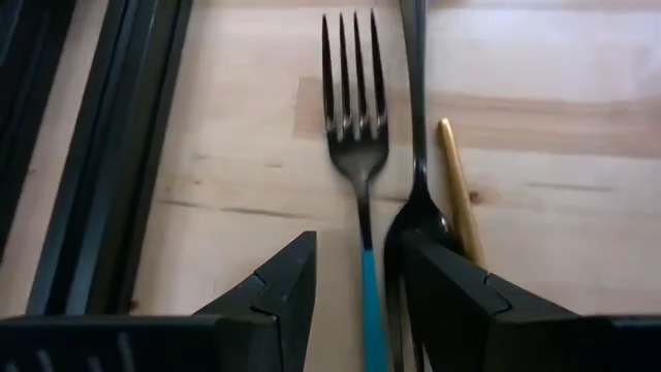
Q: Which way should the wrist camera pan, left or right, to bring the slim gold handle to the middle of the image?
A: Right
Q: If the picture stays fixed, which way must the frame move to put the slim gold handle in the centre, right or left?
A: Right
